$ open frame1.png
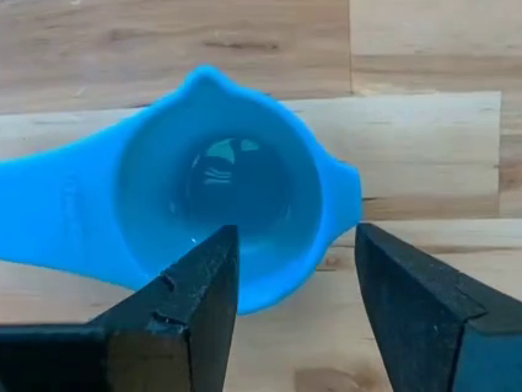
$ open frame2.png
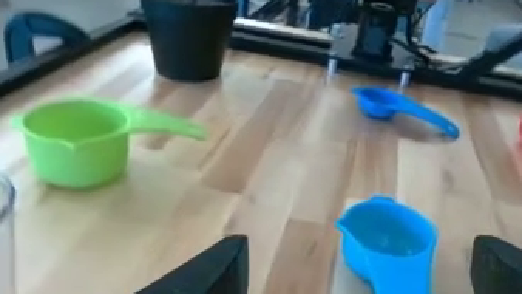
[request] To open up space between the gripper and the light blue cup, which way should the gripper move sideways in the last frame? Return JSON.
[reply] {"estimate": "left"}
